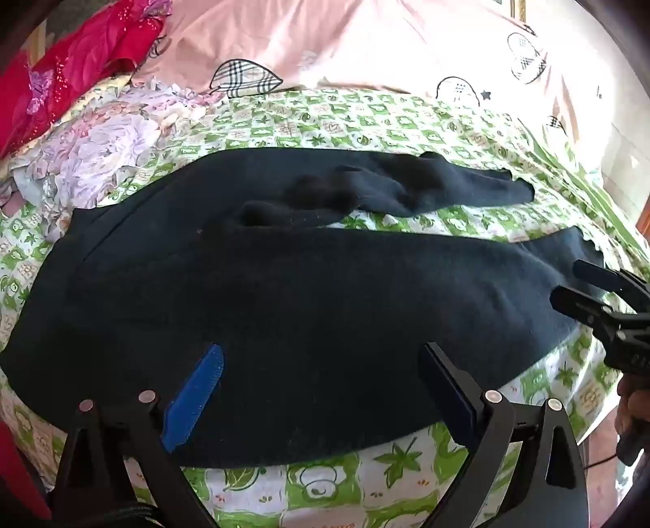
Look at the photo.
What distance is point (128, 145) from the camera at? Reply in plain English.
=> That's 28.7 centimeters.
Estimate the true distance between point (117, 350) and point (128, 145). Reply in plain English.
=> Close to 36.0 centimeters.
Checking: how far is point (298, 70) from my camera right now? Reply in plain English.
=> Approximately 42.2 centimeters.
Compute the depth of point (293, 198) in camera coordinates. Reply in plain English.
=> 23.2 centimeters, roughly.
